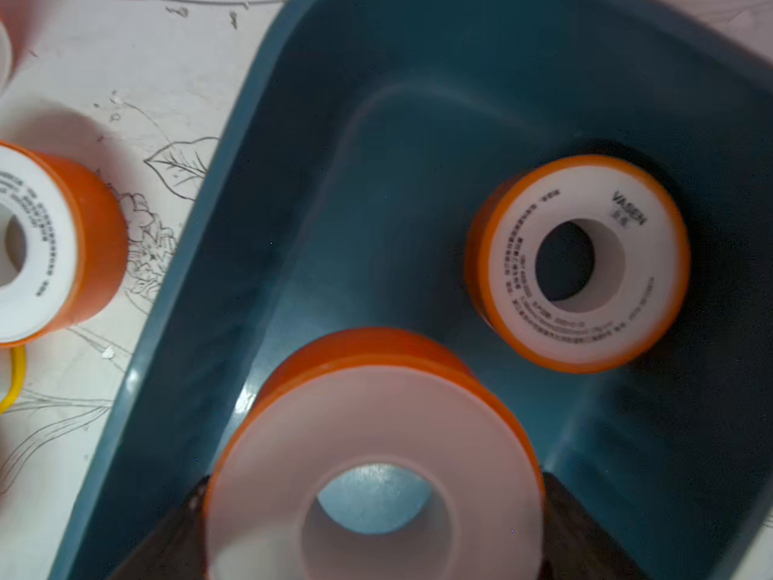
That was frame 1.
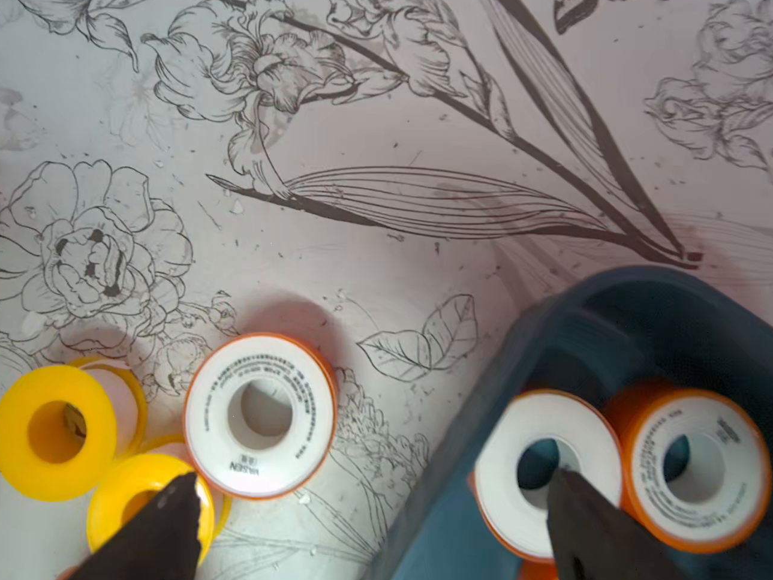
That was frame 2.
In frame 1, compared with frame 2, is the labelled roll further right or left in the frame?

right

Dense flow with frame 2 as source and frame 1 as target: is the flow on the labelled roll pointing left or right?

right

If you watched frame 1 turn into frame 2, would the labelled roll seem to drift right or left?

left

